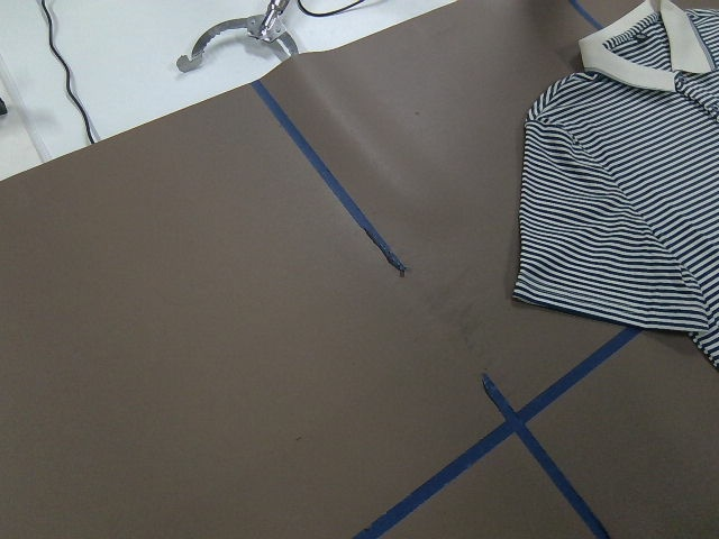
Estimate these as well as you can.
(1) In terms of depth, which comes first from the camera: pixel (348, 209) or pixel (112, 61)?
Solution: pixel (348, 209)
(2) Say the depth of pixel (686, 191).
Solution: 0.515 m
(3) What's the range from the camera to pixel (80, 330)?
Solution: 0.398 m
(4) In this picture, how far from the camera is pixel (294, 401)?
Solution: 0.390 m
